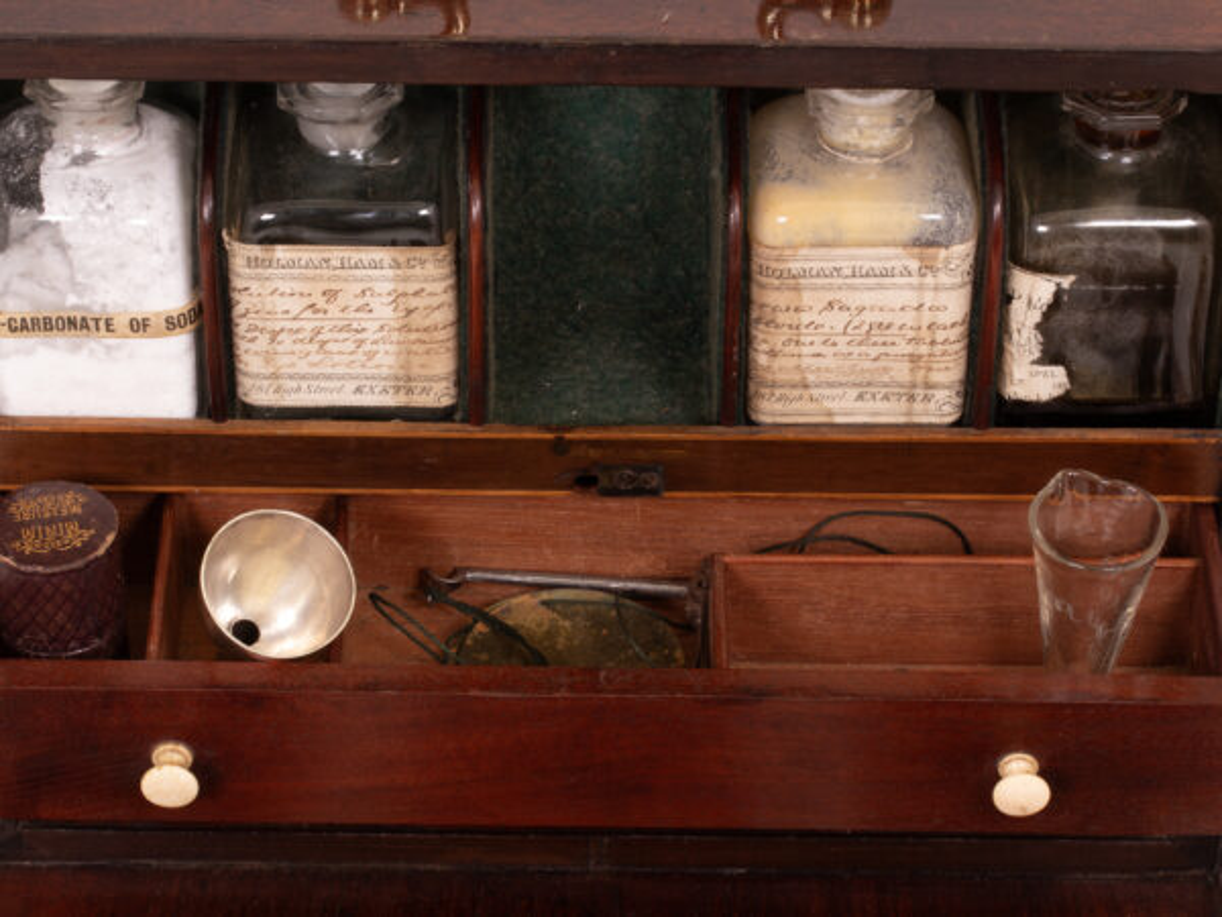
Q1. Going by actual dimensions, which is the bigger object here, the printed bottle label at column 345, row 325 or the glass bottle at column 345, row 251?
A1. the glass bottle

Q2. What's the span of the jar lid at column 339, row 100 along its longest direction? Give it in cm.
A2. roughly 2.8 cm

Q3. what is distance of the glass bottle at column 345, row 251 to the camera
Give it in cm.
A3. roughly 60.3 cm

